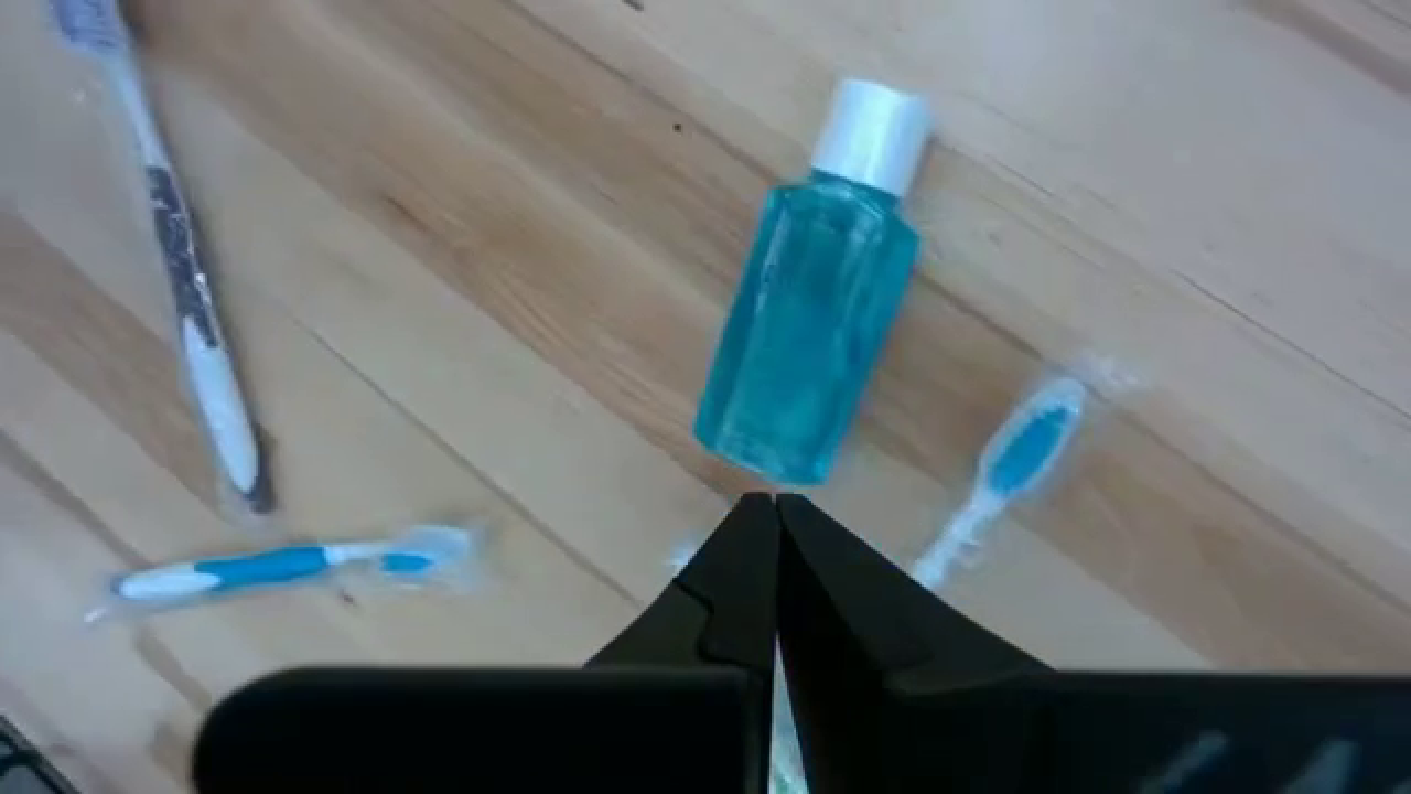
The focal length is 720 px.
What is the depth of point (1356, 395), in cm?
14.7
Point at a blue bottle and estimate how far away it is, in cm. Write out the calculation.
Position in the image: (816, 307)
Edges: (760, 472), (888, 89)
Apparent size = sqrt((888 - 760)**2 + (472 - 89)**2) = 404 px
Actual size ~ 8.9 cm
Distance from the camera = focal length * actual size / apparent size = 720 * 8.9 / 404 = 15.9 cm
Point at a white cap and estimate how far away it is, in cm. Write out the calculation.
Position in the image: (874, 135)
Edges: (828, 120), (922, 151)
Apparent size = sqrt((922 - 828)**2 + (151 - 120)**2) = 99 px
Actual size ~ 2.1 cm
Distance from the camera = focal length * actual size / apparent size = 720 * 2.1 / 99 = 15.3 cm
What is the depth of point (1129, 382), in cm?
16.0
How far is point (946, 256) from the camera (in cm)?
16.8
